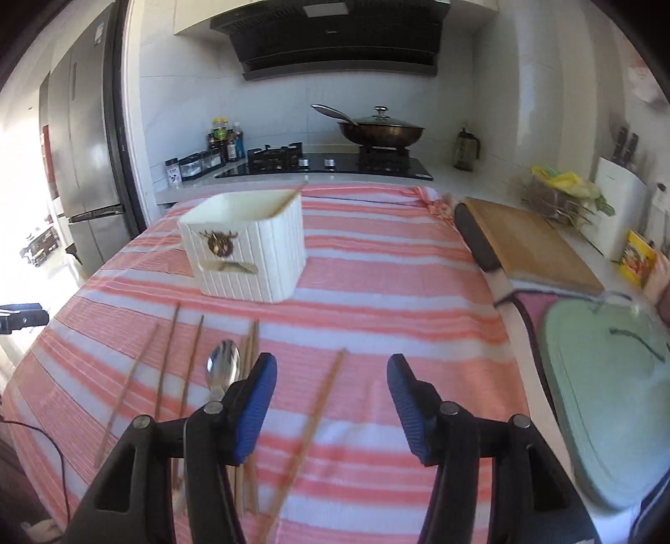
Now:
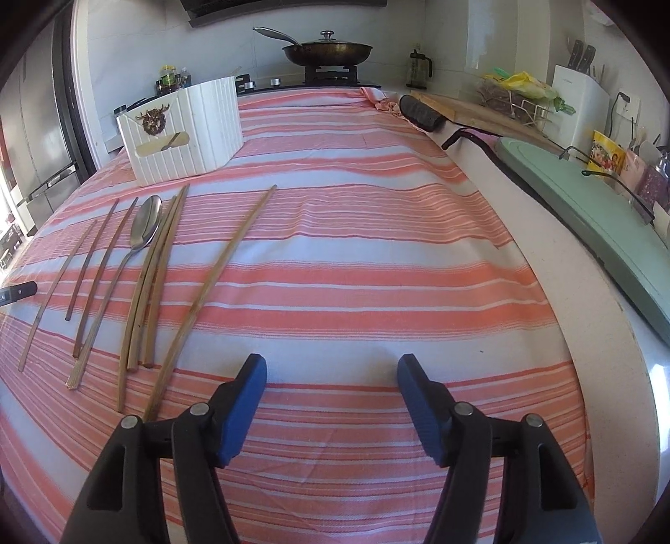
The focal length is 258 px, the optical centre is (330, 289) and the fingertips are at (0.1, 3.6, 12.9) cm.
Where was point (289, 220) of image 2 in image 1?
[361, 400]
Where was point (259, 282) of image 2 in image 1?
[340, 462]
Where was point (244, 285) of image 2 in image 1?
[328, 463]
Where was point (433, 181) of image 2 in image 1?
[482, 353]
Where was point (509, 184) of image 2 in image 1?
[537, 382]
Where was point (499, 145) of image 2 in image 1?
[541, 330]
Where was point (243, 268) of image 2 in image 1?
[324, 446]
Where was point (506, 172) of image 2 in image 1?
[538, 368]
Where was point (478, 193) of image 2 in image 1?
[515, 361]
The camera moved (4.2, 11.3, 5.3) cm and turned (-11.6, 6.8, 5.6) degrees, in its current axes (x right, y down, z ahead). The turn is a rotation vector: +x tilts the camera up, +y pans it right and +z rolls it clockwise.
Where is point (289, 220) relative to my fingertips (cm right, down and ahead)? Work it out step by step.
Same point in image 1: (361, 400)
Lens distortion: too large to triangulate
Depth by eye ≈ 20.2 cm
Right of the camera ≈ -3.3 cm
Down from the camera ≈ -5.6 cm
From the fingertips = (right, down, depth) - fingertips = (-3.3, -5.6, 20.2) - (0.1, 3.6, 12.9) = (-3.4, -9.2, 7.3) cm
Between the fingers? no
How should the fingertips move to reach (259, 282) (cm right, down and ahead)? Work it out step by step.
Same point in image 1: (340, 462)
Lens distortion: too large to triangulate
Depth by eye ≈ 15.9 cm
Right of the camera = (x - centre x) × depth / focal length = (259 - 330) × 15.9 / 258 = -4.4 cm
Down from the camera = (y - centre y) × depth / focal length = (282 - 289) × 15.9 / 258 = -0.4 cm
From the fingertips = (right, down, depth) - fingertips = (-4.4, -0.4, 15.9) - (0.1, 3.6, 12.9) = (-4.5, -4.0, 3.0) cm
Between the fingers? no
